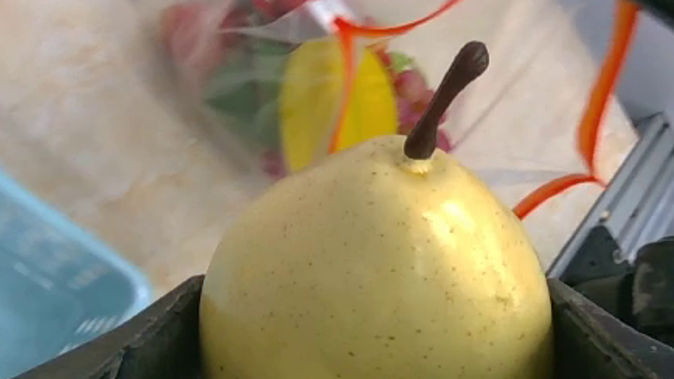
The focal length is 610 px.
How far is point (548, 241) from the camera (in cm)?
56.2
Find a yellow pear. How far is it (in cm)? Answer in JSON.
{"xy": [376, 308], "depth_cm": 10.3}
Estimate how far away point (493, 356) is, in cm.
10.6
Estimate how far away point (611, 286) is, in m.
0.497
